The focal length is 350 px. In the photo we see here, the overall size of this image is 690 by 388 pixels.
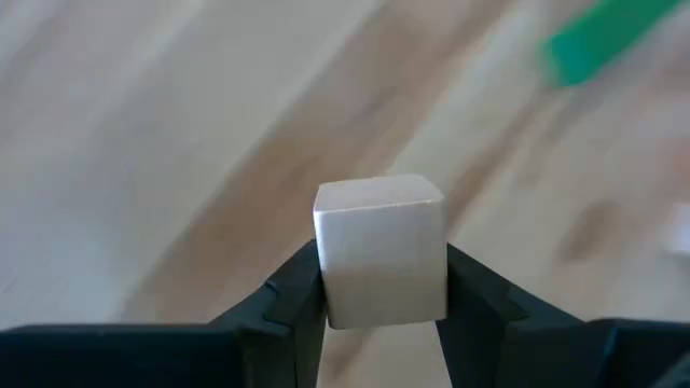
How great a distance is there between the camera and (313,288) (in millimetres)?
77

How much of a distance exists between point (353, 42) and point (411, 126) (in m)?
0.043

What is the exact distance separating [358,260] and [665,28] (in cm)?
23.0

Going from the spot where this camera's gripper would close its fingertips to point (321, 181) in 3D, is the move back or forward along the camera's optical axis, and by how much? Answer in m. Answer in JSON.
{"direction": "forward", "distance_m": 0.035}

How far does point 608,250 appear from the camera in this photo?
0.641ft

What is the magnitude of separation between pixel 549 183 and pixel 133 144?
0.619 feet

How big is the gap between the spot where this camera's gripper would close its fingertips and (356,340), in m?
0.064

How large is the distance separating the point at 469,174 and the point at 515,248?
4.8 centimetres

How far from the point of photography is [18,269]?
117 mm

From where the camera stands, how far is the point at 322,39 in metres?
0.139

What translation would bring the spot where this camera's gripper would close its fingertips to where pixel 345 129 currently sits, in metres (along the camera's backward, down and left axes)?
(-0.035, -0.047, 0.011)

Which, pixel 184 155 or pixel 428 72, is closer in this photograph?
pixel 184 155

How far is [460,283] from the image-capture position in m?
0.077

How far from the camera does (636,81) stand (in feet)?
0.621

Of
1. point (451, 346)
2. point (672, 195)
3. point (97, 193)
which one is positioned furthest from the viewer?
point (672, 195)

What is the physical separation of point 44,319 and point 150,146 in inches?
2.77

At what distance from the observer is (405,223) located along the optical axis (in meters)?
0.084

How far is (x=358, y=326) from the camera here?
91 millimetres

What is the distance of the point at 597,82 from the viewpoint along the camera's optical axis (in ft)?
0.595

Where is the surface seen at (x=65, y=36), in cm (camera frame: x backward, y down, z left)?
(-11.4, -5.3, 9.3)

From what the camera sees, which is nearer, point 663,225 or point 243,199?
point 243,199

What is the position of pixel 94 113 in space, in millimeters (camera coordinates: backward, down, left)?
(-119, -29, 87)

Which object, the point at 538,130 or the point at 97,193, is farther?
the point at 538,130

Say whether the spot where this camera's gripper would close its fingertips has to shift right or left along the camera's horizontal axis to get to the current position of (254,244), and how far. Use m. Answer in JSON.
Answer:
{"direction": "left", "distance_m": 0.047}

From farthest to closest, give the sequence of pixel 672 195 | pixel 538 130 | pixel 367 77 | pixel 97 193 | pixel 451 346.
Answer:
pixel 672 195
pixel 538 130
pixel 367 77
pixel 97 193
pixel 451 346

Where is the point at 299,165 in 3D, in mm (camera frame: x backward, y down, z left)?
(-141, -13, 19)

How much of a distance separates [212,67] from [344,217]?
0.278ft
